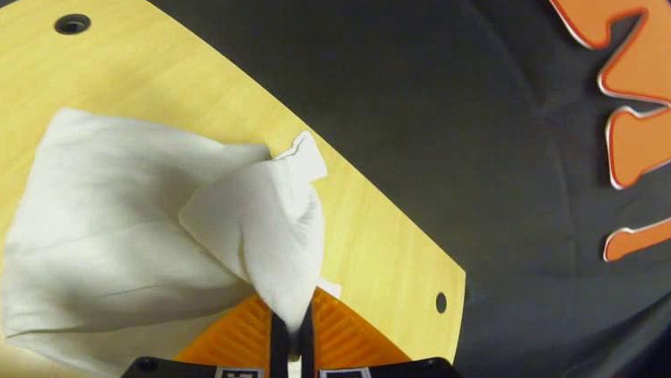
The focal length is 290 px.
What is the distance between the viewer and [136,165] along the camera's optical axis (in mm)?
191

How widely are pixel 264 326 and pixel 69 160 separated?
210mm

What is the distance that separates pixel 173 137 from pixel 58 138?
11.1 cm

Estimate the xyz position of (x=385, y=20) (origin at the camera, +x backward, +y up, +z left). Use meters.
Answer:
(-0.229, 0.181, -0.055)

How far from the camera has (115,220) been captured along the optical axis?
15.4 centimetres

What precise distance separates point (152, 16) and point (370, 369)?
48.2 centimetres

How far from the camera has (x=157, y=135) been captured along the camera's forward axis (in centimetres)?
21.9

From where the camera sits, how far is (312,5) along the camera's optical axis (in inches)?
9.18

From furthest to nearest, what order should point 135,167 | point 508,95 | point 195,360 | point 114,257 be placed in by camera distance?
point 508,95 → point 135,167 → point 114,257 → point 195,360

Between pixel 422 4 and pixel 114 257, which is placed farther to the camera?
pixel 422 4

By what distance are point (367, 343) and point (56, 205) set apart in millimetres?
223

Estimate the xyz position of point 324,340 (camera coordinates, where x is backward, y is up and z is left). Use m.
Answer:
(-0.092, -0.063, 0.002)

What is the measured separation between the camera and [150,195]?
18.3cm

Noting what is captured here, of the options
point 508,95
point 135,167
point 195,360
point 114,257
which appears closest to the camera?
point 195,360

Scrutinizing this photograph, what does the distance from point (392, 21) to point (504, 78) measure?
0.415 feet

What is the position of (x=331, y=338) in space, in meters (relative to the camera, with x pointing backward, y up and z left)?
(-0.093, -0.063, -0.001)

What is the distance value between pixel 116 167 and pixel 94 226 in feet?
0.20

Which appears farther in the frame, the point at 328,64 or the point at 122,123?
the point at 328,64

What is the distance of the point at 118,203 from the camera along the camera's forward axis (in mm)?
163

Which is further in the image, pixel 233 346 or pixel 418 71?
pixel 418 71

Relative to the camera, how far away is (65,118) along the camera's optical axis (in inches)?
6.15

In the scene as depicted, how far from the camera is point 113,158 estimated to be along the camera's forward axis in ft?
0.59

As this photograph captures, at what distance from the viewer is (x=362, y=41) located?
0.844 ft
